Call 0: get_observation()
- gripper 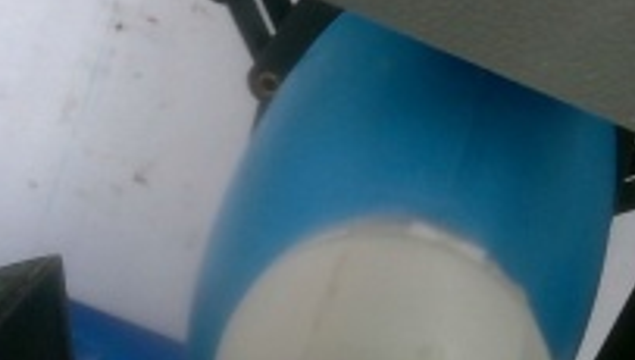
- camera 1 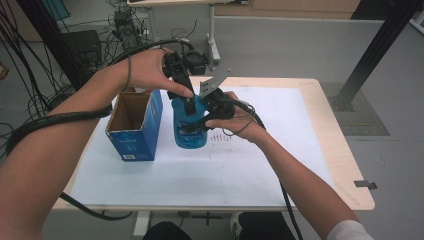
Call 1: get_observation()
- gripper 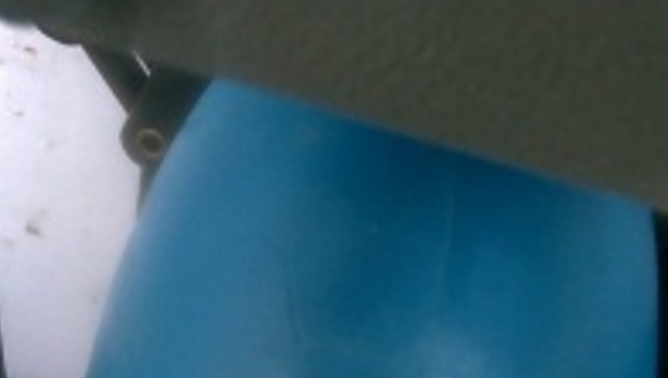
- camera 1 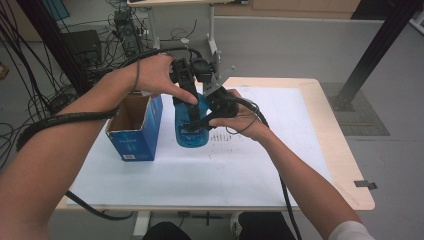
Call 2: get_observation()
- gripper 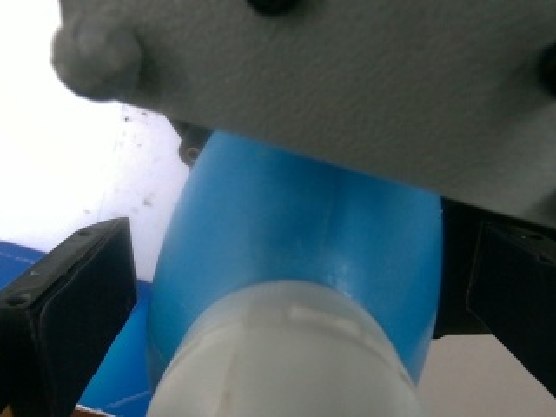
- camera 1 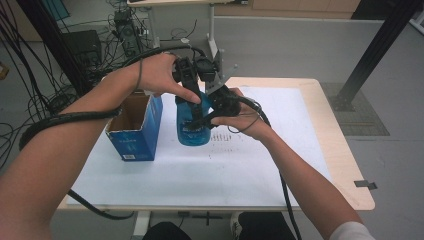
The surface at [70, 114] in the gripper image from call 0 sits 35.2 centimetres from the camera.
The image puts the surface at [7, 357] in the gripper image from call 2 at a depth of 6.2 centimetres.
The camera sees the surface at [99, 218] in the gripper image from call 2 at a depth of 34.7 centimetres.
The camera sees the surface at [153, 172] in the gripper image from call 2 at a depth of 33.8 centimetres.
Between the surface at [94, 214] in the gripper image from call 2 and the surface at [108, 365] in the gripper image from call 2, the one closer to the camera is the surface at [108, 365] in the gripper image from call 2.
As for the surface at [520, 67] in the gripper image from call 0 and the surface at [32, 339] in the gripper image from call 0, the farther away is the surface at [32, 339] in the gripper image from call 0.
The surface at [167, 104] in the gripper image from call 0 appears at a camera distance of 34.9 centimetres.
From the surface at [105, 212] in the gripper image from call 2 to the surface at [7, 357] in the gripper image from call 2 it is 30.7 centimetres.
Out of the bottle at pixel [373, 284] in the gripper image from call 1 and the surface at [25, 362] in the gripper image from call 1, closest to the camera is the bottle at pixel [373, 284] in the gripper image from call 1.
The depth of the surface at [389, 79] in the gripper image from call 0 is 8.7 centimetres.
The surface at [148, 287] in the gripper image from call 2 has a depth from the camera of 34.8 centimetres.
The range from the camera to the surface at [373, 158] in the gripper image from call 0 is 8.0 centimetres.
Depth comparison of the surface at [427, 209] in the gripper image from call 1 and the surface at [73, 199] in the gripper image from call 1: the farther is the surface at [73, 199] in the gripper image from call 1.
